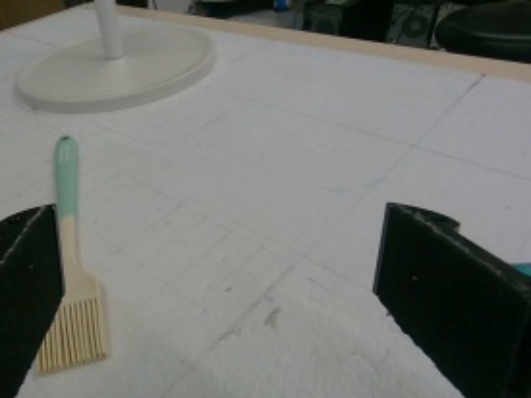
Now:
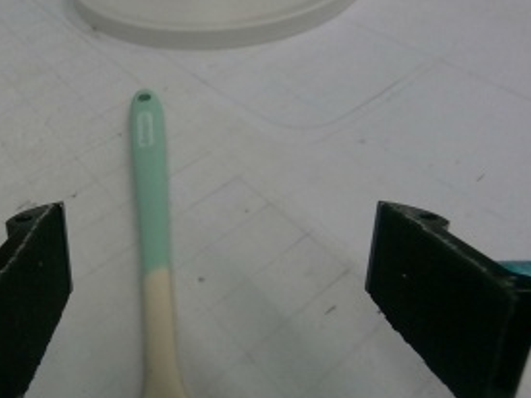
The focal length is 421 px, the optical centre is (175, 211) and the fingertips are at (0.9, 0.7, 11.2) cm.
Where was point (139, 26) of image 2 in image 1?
[63, 101]
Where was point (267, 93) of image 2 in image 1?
[145, 129]
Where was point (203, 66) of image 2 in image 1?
[106, 120]
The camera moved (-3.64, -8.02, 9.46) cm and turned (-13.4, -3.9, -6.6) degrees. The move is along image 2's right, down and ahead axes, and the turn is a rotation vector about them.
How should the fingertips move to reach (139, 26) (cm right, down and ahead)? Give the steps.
In image 1: (63, 101)
Lens distortion: small
Corrected for the turn = (63, 101) rotated by (13.4, 3.9, 6.6) degrees = (104, -22)
Shift in y = -22 - 26 = -48 px
Pixels from centre = -22 - 211 = -233 px
Depth = (focal length * move down - pixels from centre * move ahead) / shift = (421 * (-8.02) - (-233) * 9.46) / (-48) = (-3376.42 - (-2204.18)) / (-48) = -1172.24 / (-48) = 24.4 cm
Right of the camera = (x - centre x) * depth / focal length = (139 - 175) * 24.4 / 421 = -2.1 cm
Down from the camera = (y - centre y) * depth / focal length = (26 - 211) * 24.4 / 421 = -10.7 cm
From the fingertips = (right, down, depth) - fingertips = (-2.1, -10.7, 24.4) - (0.9, 0.7, 11.2) = (-3.0, -11.4, 13.2) cm
Between the fingers? no
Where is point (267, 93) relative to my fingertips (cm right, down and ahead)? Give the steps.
In image 1: (145, 129)
Lens distortion: small
Corrected for the turn = (145, 129) rotated by (13.4, 3.9, 6.6) degrees = (189, 19)
Shift in x = 189 - 267 = -78 px
Pixels from centre = 189 - 175 = 14 px
Depth = (focal length * move right - pixels from centre * move ahead) / shift = (421 * (-3.64) - 14 * 9.46) / (-78) = (-1532.44 - 132.44) / (-78) = -1664.88 / (-78) = 21.3 cm
Right of the camera = (x - centre x) * depth / focal length = (267 - 175) * 21.3 / 421 = 4.7 cm
Down from the camera = (y - centre y) * depth / focal length = (93 - 211) * 21.3 / 421 = -6.0 cm
From the fingertips = (right, down, depth) - fingertips = (4.7, -6.0, 21.3) - (0.9, 0.7, 11.2) = (3.8, -6.7, 10.1) cm
Between the fingers? no
